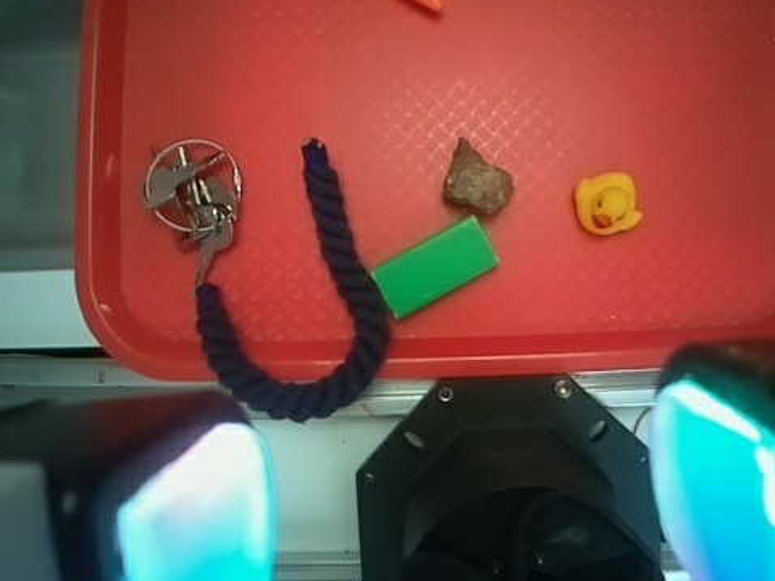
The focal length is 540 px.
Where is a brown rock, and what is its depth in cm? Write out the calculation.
Location: (478, 179)
Opposite edges: (449, 168), (514, 193)
Apparent span = √((514 - 449)² + (193 - 168)²) = 70 px
Real span ≈ 3.7 cm
Depth = focal length · real span / apparent span = 540 · 3.7 / 70 = 28.5 cm
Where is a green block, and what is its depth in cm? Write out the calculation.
Location: (436, 268)
Opposite edges: (384, 296), (488, 238)
Apparent span = √((488 - 384)² + (296 - 238)²) = 119 px
Real span ≈ 6.3 cm
Depth = focal length · real span / apparent span = 540 · 6.3 / 119 = 28.6 cm
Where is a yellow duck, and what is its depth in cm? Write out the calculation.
Location: (607, 204)
Opposite edges: (599, 174), (613, 234)
Apparent span = √((613 - 599)² + (234 - 174)²) = 62 px
Real span ≈ 3.4 cm
Depth = focal length · real span / apparent span = 540 · 3.4 / 62 = 29.6 cm
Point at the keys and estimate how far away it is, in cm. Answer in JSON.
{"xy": [194, 192], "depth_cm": 28.7}
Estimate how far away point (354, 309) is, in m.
0.284
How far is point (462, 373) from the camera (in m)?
0.280
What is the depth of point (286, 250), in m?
0.292
